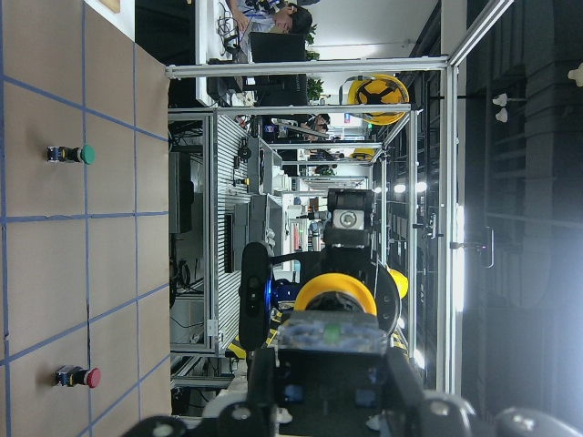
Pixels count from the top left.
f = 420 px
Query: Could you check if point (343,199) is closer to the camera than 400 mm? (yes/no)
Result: yes
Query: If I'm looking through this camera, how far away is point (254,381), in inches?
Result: 4.8 in
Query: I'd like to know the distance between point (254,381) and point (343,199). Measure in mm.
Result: 150 mm
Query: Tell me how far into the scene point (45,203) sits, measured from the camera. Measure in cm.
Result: 81.6 cm
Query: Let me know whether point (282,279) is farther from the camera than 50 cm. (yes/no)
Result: no
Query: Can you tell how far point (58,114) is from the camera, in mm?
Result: 855 mm
